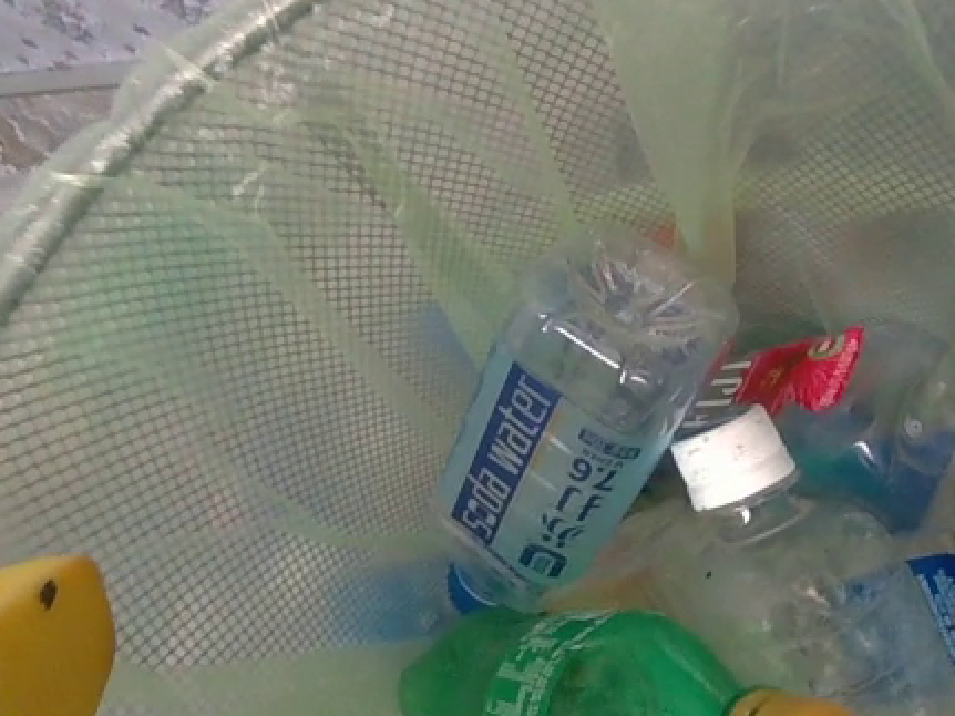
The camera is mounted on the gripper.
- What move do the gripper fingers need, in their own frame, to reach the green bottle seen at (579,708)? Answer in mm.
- right by 12 mm; down by 117 mm; forward by 75 mm
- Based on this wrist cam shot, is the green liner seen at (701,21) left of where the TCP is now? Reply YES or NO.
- NO
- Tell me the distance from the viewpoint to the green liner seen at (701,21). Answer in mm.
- 182 mm
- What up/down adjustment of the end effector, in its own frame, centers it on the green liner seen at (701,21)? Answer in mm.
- up by 41 mm
